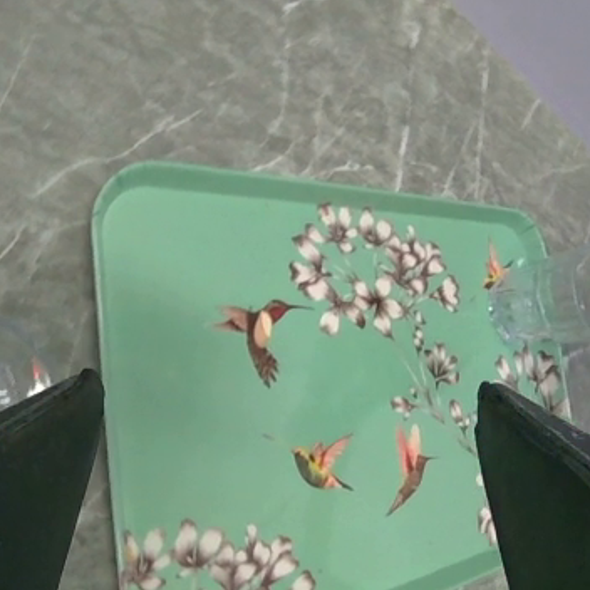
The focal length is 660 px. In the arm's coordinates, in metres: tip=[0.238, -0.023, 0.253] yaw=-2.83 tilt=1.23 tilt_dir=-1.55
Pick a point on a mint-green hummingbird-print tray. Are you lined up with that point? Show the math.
Mint-green hummingbird-print tray: pixel (299, 341)
Where the gripper would land if lowered vertically: (4, 435)
Offset right in the picture ≈ 0.181 m
Offset up in the picture ≈ 0.073 m
Picture right, in the arm's axes = (cos(yaw), sin(yaw)) = (cos(-2.83), sin(-2.83)) = (-0.952, -0.307)
Picture up, in the arm's axes = (-sin(yaw), cos(yaw)) = (0.307, -0.952)
Move = offset right × picture right + offset up × picture up = 0.181 × (-0.952, -0.307) + 0.073 × (0.307, -0.952) = (-0.150, -0.125) m
Target = tip + move = (0.238, -0.023) + (-0.150, -0.125) = (0.088, -0.148) m
Distance to move = √((-0.150)² + (-0.125)²) = 0.195 m
Lined up (within 0.02 m)? 0.195 ≥ 0.02, so no
